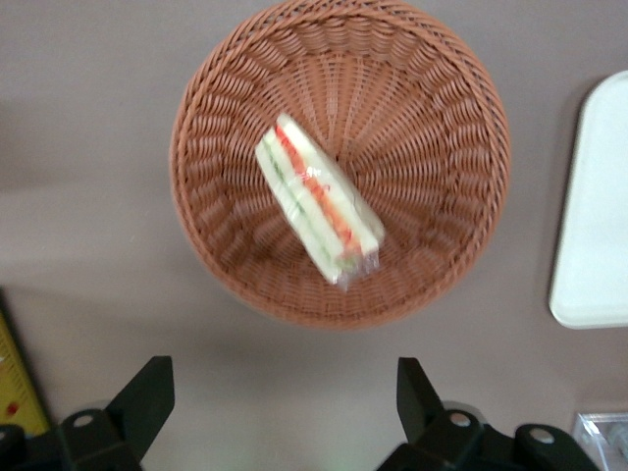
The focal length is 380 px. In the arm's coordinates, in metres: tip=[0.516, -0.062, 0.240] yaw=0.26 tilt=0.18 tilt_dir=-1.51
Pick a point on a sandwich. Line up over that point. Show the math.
Sandwich: at (319, 210)
Going straight down, the gripper lands at: (305, 250)
Error right in the picture ≈ 0.010 m
Error up in the picture ≈ 0.028 m
Picture right, in the arm's axes = (cos(yaw), sin(yaw)) = (cos(0.26), sin(0.26)) = (0.966, 0.257)
Picture up, in the arm's axes = (-sin(yaw), cos(yaw)) = (-0.257, 0.966)
Move = error right · picture right + error up · picture up = 0.010 · (0.966, 0.257) + 0.028 · (-0.257, 0.966) = (0.002, 0.030) m
New position = tip + move = (0.516, -0.062) + (0.002, 0.030) = (0.518, -0.032) m
Length of the move = √(0.002² + 0.030²) = 0.030 m
Already lined up (within 0.02 m)? 0.030 ≥ 0.02, so no
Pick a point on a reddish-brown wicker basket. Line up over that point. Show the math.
Reddish-brown wicker basket: at (207, 147)
Going straight down, the gripper lands at: (305, 250)
Error right in the picture ≈ -0.092 m
Error up in the picture ≈ 0.070 m
Picture right, in the arm's axes = (cos(yaw), sin(yaw)) = (cos(0.26), sin(0.26)) = (0.966, 0.257)
Picture up, in the arm's axes = (-sin(yaw), cos(yaw)) = (-0.257, 0.966)
Move = error right · picture right + error up · picture up = -0.092 · (0.966, 0.257) + 0.070 · (-0.257, 0.966) = (-0.107, 0.044) m
New position = tip + move = (0.516, -0.062) + (-0.107, 0.044) = (0.409, -0.018) m
Length of the move = √((-0.107)² + 0.044²) = 0.116 m
Already lined up (within 0.02 m)? 0.116 ≥ 0.02, so no
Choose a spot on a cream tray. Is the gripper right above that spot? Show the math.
Cream tray: at (594, 217)
Going straight down, the gripper lands at: (305, 250)
Error right in the picture ≈ 0.291 m
Error up in the picture ≈ -0.006 m, after correcting for the viewing angle (in raw pixels, the point is above the landing spot)
Picture right, in the arm's axes = (cos(yaw), sin(yaw)) = (cos(0.26), sin(0.26)) = (0.966, 0.257)
Picture up, in the arm's axes = (-sin(yaw), cos(yaw)) = (-0.257, 0.966)
Move = error right · picture right + error up · picture up = 0.291 · (0.966, 0.257) + (-0.006) · (-0.257, 0.966) = (0.283, 0.069) m
New position = tip + move = (0.516, -0.062) + (0.283, 0.069) = (0.799, 0.007) m
Length of the move = √(0.283² + 0.069²) = 0.291 m
Lined up (within 0.02 m)? 0.291 ≥ 0.02, so no
